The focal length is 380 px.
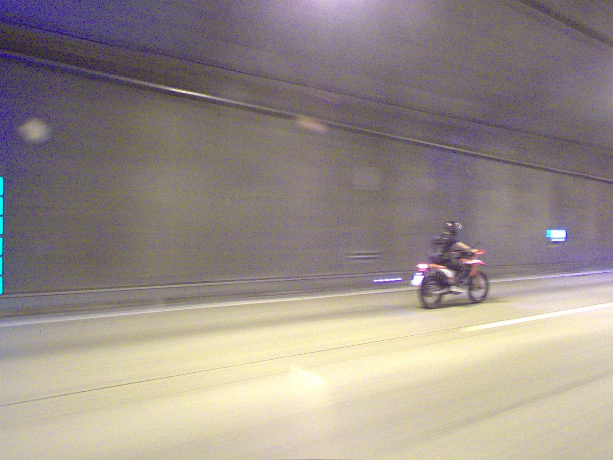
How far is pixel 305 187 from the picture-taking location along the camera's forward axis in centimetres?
1047

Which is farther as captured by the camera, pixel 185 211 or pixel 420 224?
pixel 420 224

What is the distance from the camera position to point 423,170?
12.7 metres

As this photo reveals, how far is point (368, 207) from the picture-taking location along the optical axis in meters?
11.5

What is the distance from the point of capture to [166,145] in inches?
340

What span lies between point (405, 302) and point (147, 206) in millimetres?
6002

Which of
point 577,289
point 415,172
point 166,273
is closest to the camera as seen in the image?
point 166,273

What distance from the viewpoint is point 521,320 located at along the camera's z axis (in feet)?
21.0

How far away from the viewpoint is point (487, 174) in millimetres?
14446

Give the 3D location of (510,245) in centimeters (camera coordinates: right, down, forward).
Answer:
(839, 62, 1524)

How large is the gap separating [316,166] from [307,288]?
134 inches

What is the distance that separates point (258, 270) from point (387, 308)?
379 cm

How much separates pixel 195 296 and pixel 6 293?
3.40 meters

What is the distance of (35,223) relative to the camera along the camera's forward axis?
7.53 metres

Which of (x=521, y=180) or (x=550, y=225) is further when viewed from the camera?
(x=550, y=225)

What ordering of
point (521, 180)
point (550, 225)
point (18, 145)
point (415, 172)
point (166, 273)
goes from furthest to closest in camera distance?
point (550, 225), point (521, 180), point (415, 172), point (166, 273), point (18, 145)

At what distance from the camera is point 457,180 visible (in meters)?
13.5

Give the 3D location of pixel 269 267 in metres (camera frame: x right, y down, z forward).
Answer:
(-0.97, 0.94, 9.94)

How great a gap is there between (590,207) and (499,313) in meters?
15.8

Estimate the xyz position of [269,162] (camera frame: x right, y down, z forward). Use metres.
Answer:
(-0.95, -1.70, 9.99)

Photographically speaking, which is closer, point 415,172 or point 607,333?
point 607,333

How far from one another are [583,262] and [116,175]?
1925 centimetres

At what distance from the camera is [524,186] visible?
1562 centimetres
